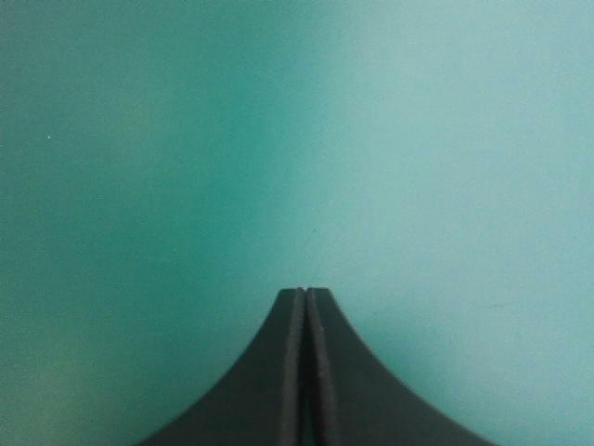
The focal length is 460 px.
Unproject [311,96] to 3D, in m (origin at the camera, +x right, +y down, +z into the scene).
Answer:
(0.005, -0.035, 0.150)

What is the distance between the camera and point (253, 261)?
136 mm

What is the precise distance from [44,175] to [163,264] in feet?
0.180

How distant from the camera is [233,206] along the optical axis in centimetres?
14.2

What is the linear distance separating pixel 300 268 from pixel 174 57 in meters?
0.088

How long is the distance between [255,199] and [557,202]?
0.086 metres

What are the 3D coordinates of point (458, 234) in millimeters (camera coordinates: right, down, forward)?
(46, 9, 130)

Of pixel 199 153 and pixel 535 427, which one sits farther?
pixel 199 153

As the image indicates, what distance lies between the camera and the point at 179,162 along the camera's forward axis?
0.150 m

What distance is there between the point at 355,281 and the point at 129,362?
6.8 centimetres

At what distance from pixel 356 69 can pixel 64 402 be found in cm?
13.3

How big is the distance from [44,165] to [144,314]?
6.4 centimetres

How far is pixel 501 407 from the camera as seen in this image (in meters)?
0.115

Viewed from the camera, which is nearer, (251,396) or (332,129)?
(251,396)

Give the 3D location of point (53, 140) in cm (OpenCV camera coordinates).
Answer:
(-8.4, -2.1, 15.9)

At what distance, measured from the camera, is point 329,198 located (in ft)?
0.455

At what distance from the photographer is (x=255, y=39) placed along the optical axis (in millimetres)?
160

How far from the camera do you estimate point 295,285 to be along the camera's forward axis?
13.2cm

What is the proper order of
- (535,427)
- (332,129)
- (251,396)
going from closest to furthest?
(251,396)
(535,427)
(332,129)

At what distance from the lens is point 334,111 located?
0.483 feet

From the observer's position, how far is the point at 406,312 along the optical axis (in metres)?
0.125

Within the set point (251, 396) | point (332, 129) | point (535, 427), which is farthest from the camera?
point (332, 129)
